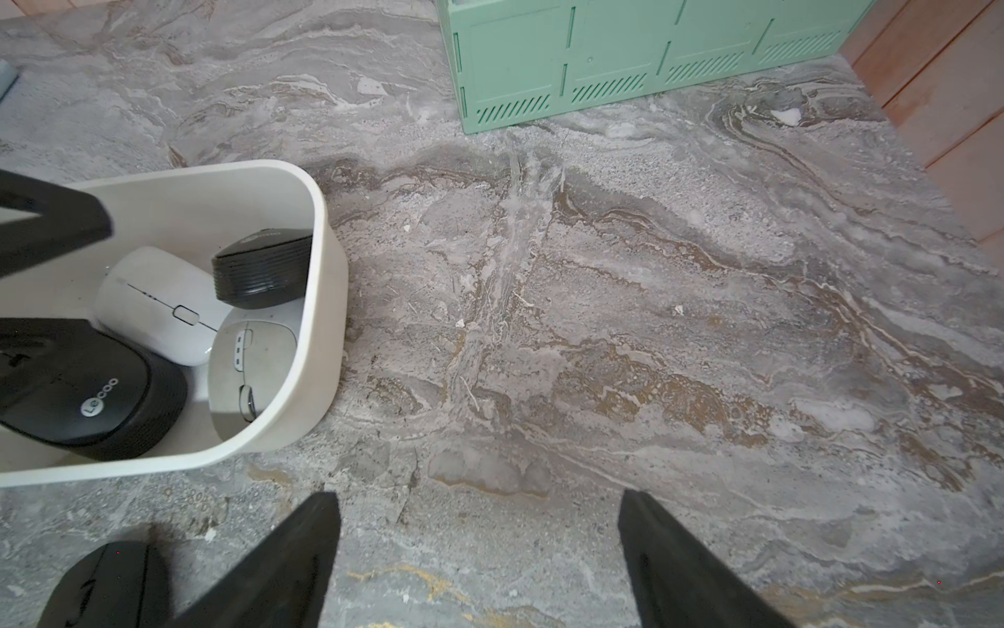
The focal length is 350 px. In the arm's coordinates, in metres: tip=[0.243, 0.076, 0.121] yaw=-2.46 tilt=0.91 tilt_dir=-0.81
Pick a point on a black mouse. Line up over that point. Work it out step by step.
Black mouse: at (110, 592)
Where the gripper would land: (505, 499)
Error right in the image: about -0.200 m
Error up in the image: about -0.040 m
Image right, in the arm's axes = (cos(yaw), sin(yaw)) = (cos(-2.46), sin(-2.46)) = (-0.777, -0.630)
Image up, in the arm's axes = (-sin(yaw), cos(yaw)) = (0.630, -0.777)
Move = error right * image right + error up * image up = -0.200 * (-0.777, -0.630) + (-0.040) * (0.630, -0.777) = (0.130, 0.157) m
Goal = tip + move = (0.243, 0.076) + (0.130, 0.157) = (0.373, 0.233) m
Length of the move = sqrt(0.130^2 + 0.157^2) = 0.204 m
Lined up before the move (within 0.02 m)? 0.204 >= 0.02, so no
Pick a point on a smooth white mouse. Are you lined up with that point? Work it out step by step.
Smooth white mouse: at (155, 304)
Where the gripper would land: (505, 499)
Error right in the image: about -0.221 m
Error up in the image: about 0.104 m
Image right, in the arm's axes = (cos(yaw), sin(yaw)) = (cos(-2.46), sin(-2.46)) = (-0.777, -0.630)
Image up, in the arm's axes = (-sin(yaw), cos(yaw)) = (0.630, -0.777)
Move = error right * image right + error up * image up = -0.221 * (-0.777, -0.630) + 0.104 * (0.630, -0.777) = (0.237, 0.058) m
Goal = tip + move = (0.243, 0.076) + (0.237, 0.058) = (0.480, 0.134) m
Length of the move = sqrt(0.237^2 + 0.058^2) = 0.244 m
Lined up (within 0.02 m)? 0.244 >= 0.02, so no
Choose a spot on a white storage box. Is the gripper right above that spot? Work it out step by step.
White storage box: at (190, 210)
Where the gripper would land: (505, 499)
Error right in the image: about -0.211 m
Error up in the image: about 0.166 m
Image right, in the arm's axes = (cos(yaw), sin(yaw)) = (cos(-2.46), sin(-2.46)) = (-0.777, -0.630)
Image up, in the arm's axes = (-sin(yaw), cos(yaw)) = (0.630, -0.777)
Move = error right * image right + error up * image up = -0.211 * (-0.777, -0.630) + 0.166 * (0.630, -0.777) = (0.269, 0.004) m
Goal = tip + move = (0.243, 0.076) + (0.269, 0.004) = (0.512, 0.080) m
Length of the move = sqrt(0.269^2 + 0.004^2) = 0.269 m
Lined up (within 0.02 m)? 0.269 >= 0.02, so no
